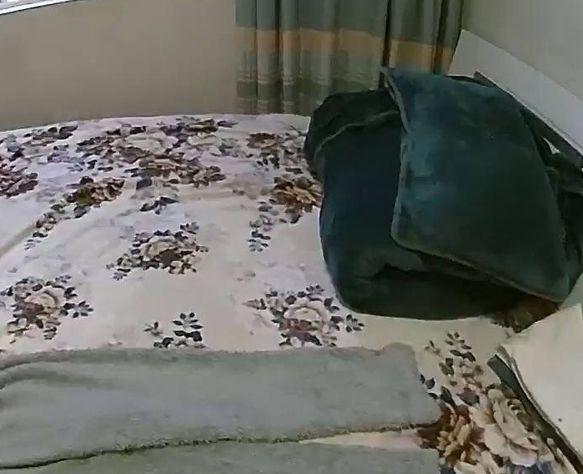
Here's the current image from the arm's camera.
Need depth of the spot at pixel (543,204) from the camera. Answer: I'd estimate 104.1 centimetres.
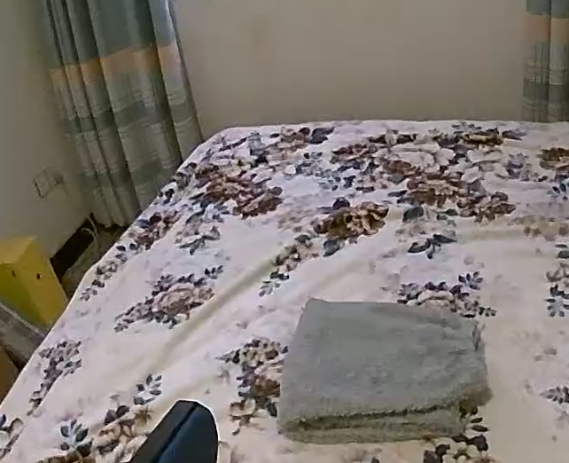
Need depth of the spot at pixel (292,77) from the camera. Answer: I'd estimate 197.1 centimetres.
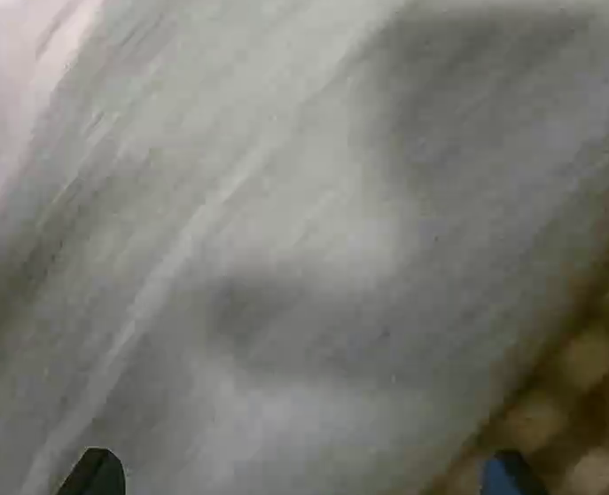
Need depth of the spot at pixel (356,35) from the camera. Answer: I'd estimate 12.2 centimetres.
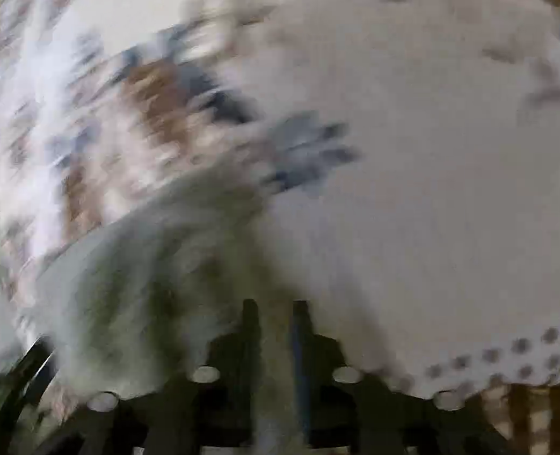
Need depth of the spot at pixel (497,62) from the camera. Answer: I'd estimate 15.2 centimetres.
